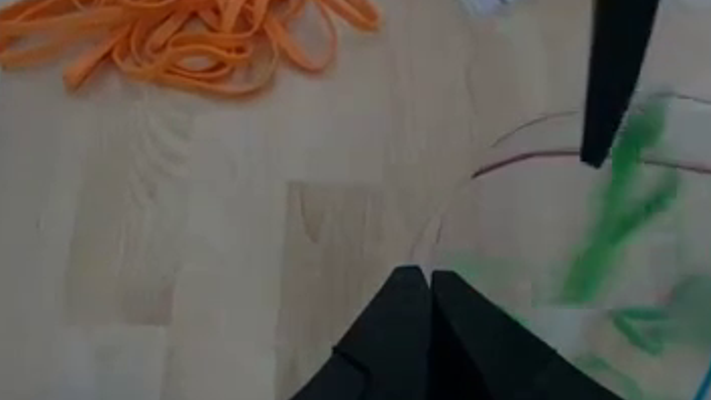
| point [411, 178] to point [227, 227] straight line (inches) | 3.4 |
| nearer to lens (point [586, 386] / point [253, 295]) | point [586, 386] |
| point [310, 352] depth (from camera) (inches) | 10.5 |
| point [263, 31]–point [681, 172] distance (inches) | 8.6 |
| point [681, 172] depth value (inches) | 13.0 |
